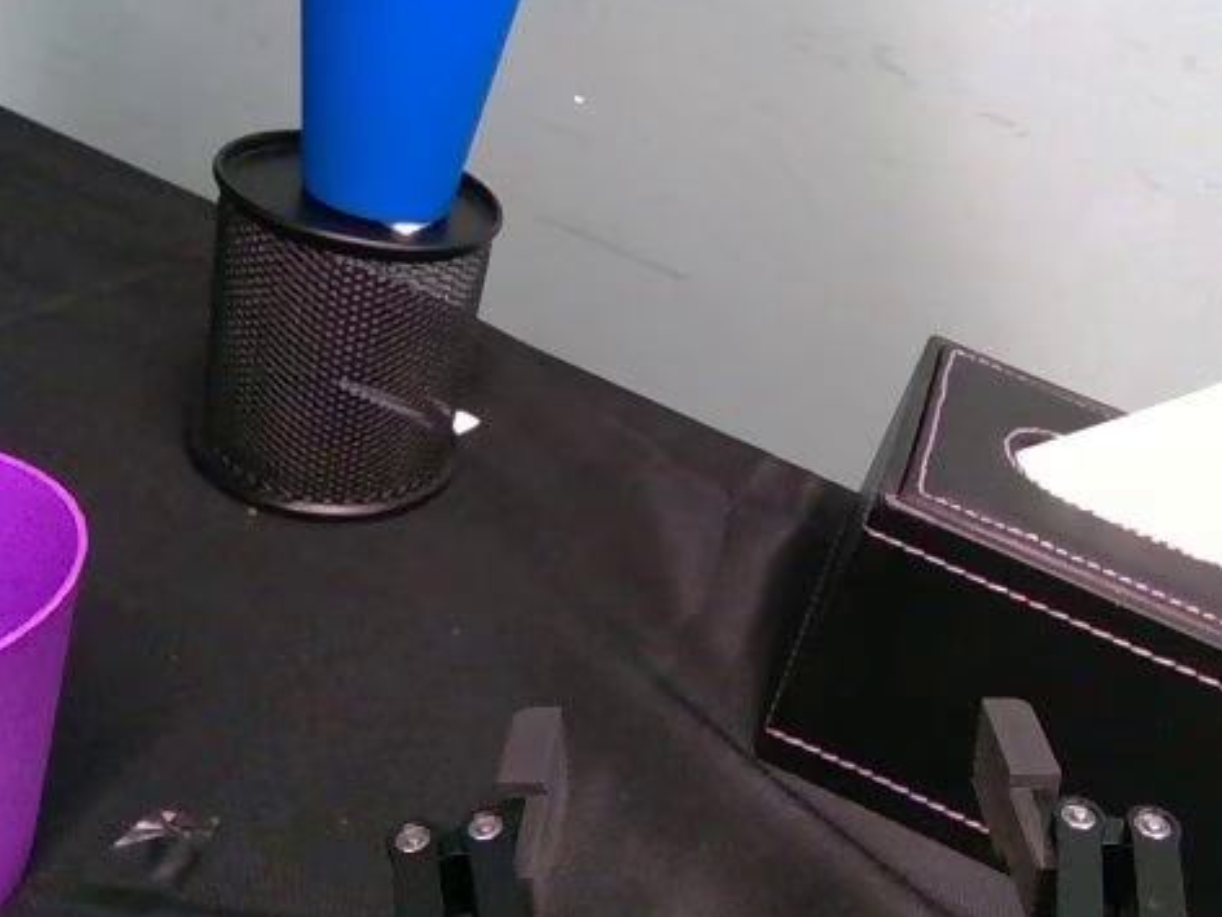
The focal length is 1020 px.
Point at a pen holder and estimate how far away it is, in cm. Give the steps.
Location: (340, 314)
Opposite edges: (210, 307), (467, 357)
Size in pixels = sqrt((467 - 210)^2 + (357 - 307)^2) = 262 px
Physical size: about 7.6 cm
Distance from the camera = focal length * physical size / size in pixels = 1020 * 7.6 / 262 = 29.6 cm
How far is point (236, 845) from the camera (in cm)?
22.6
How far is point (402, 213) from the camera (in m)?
0.296
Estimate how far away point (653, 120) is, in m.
0.686
